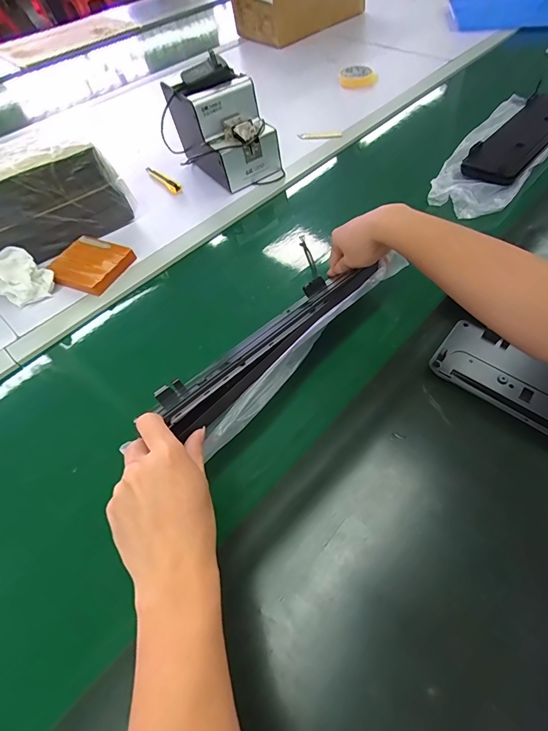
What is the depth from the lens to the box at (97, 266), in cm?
60.3
